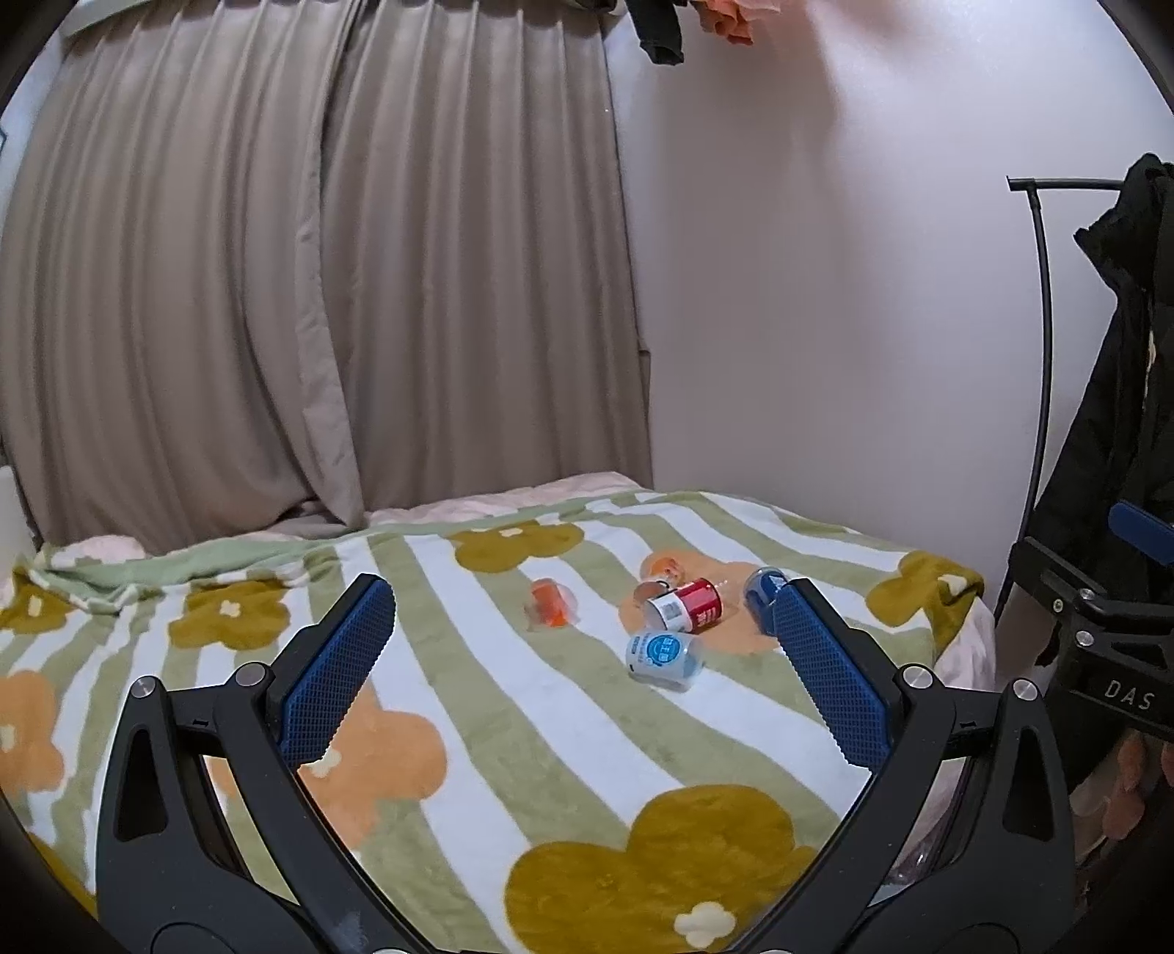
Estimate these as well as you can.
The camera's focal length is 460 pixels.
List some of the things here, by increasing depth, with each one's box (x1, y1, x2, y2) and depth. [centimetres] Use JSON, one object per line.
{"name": "clear jar with blue label", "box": [627, 631, 704, 691], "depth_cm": 43.1}
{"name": "blue can", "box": [744, 567, 789, 633], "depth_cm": 53.1}
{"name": "red and white can", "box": [644, 578, 723, 633], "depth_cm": 53.5}
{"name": "grey curtain", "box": [324, 0, 650, 509], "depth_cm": 118.3}

